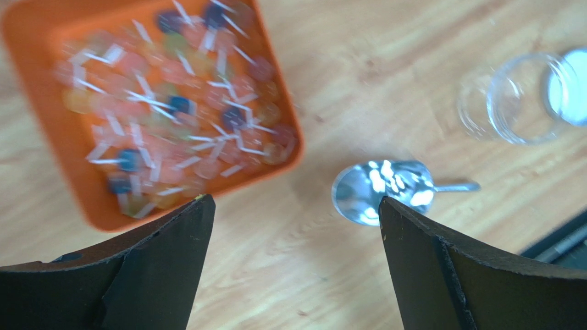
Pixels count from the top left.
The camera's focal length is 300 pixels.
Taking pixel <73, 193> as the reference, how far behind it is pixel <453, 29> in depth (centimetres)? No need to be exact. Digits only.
9
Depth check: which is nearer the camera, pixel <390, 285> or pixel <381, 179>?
pixel <381, 179>
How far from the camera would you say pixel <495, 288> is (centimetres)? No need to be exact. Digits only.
6
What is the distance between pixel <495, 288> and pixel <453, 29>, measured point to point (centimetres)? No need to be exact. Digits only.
33
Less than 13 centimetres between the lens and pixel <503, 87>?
no
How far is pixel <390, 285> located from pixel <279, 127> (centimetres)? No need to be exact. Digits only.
21
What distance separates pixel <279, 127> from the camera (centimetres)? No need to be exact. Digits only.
29
